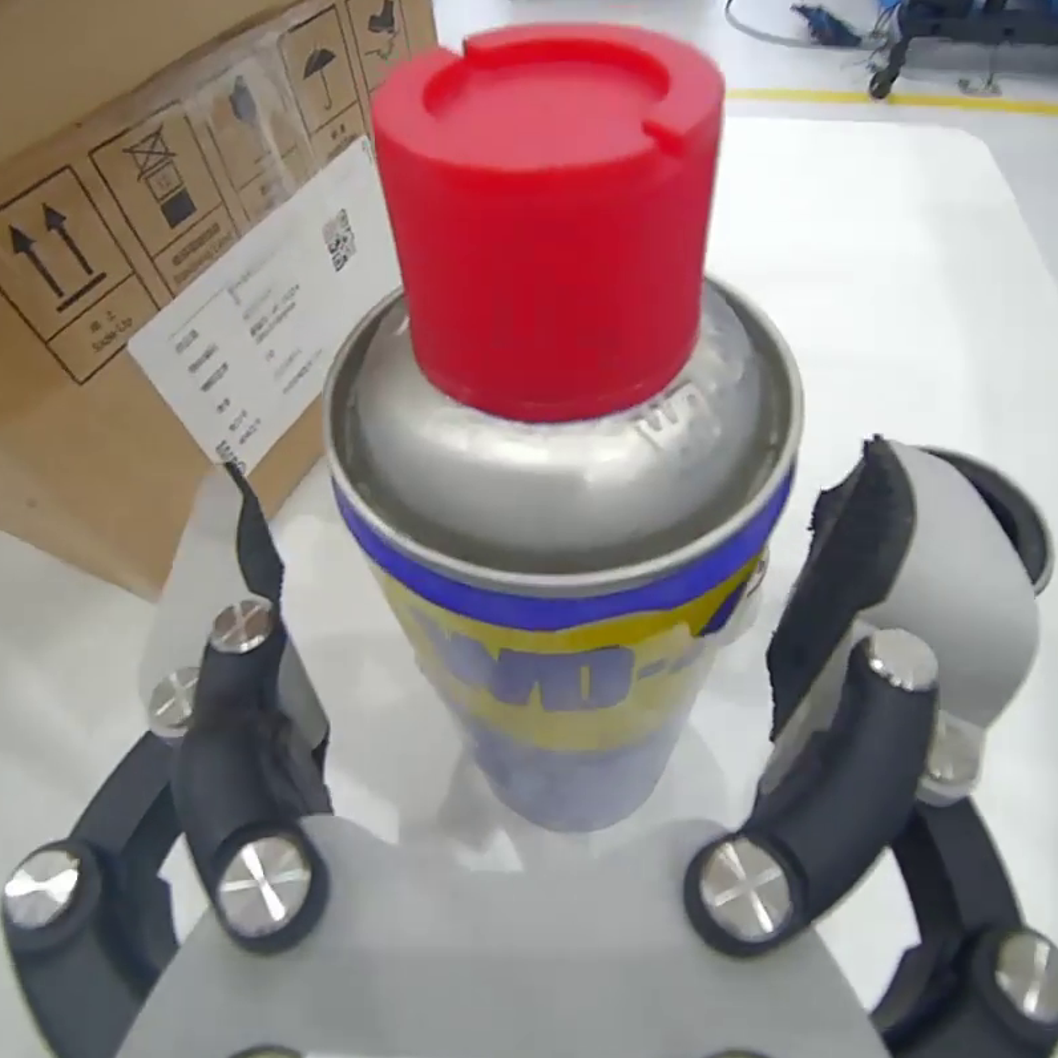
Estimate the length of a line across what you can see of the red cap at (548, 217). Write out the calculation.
Physical size: about 4.4 cm
Edges: (548, 25), (548, 420)
Apparent size = 420 - 25 = 395 px
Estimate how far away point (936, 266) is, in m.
0.334
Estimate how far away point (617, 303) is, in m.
0.066
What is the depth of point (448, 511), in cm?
8.0
